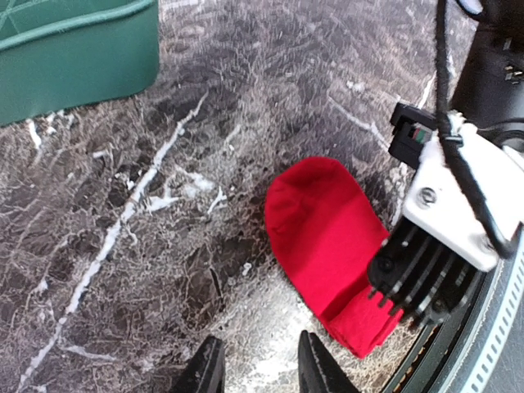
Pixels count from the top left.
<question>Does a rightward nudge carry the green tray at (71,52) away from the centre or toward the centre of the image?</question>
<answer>toward the centre</answer>
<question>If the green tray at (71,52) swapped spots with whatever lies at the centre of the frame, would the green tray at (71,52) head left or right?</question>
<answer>right</answer>
